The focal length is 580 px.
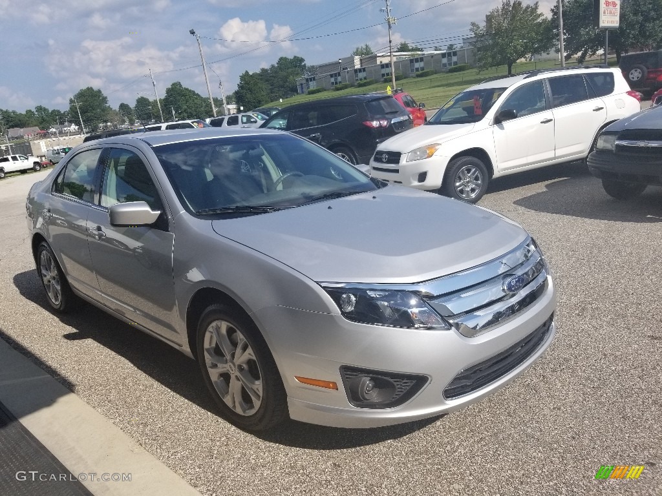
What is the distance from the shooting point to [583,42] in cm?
6147

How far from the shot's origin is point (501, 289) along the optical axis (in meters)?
2.80

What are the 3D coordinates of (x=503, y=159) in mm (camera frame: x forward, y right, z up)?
(8641, 2576, 1324)

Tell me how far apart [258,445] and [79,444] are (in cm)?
102

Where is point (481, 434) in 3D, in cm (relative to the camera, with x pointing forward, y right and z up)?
(296, 77, -95)

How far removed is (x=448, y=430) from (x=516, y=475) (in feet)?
1.54

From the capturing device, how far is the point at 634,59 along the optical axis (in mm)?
23891

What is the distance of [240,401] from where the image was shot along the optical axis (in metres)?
3.12

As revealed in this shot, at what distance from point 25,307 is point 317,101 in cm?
837

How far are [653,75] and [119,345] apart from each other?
2473cm

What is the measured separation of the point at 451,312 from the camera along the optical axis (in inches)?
103

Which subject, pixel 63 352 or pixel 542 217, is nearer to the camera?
pixel 63 352

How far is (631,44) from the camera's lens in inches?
2328

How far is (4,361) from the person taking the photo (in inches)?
175

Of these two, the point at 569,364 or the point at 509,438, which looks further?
the point at 569,364

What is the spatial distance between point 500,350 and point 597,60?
262 ft

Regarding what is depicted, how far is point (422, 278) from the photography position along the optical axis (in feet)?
8.65

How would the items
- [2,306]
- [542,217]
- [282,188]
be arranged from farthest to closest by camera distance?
[542,217] → [2,306] → [282,188]

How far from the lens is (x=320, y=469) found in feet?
9.25

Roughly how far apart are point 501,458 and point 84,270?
3291mm

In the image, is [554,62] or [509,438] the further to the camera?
[554,62]

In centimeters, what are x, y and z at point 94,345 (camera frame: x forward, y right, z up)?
(461, -188, -78)

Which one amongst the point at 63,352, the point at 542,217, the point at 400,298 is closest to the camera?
the point at 400,298
